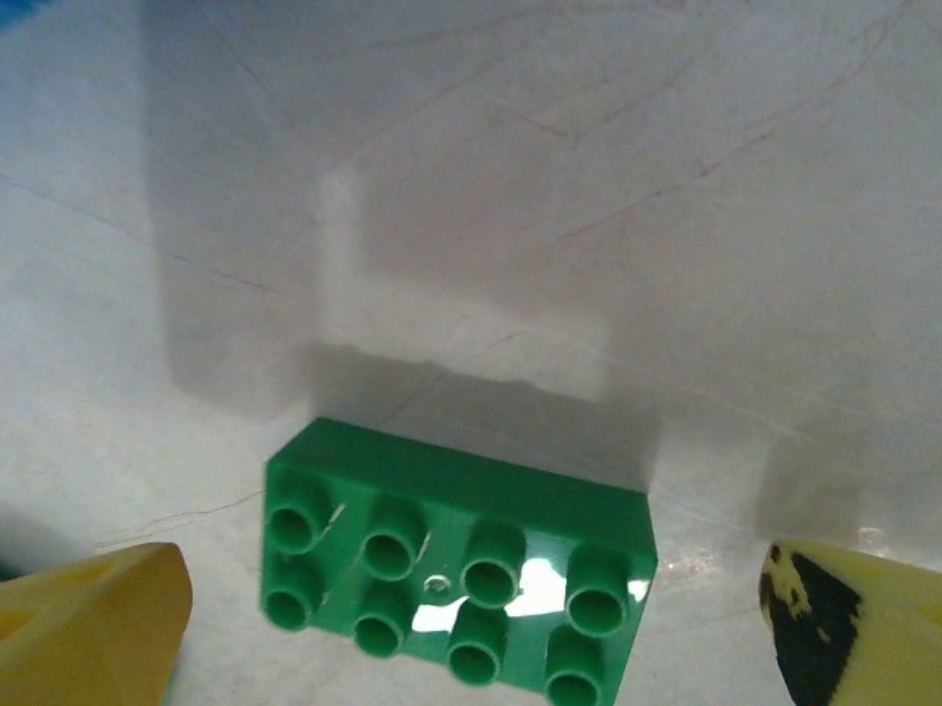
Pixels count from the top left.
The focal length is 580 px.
What's the spacing between the jaw tips and the small green plastic brick at pixel (495, 569)?
4 mm
